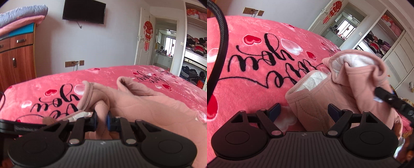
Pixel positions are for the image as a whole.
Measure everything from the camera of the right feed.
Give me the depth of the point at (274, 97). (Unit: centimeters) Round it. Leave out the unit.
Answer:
13
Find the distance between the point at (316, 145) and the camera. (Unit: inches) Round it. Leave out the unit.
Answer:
2
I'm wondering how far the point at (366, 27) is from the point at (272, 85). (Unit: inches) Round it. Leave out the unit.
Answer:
98
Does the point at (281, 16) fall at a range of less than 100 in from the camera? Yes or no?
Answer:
yes
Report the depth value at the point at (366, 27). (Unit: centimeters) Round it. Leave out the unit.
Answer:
167
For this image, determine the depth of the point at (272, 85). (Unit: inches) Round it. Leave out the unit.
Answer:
5
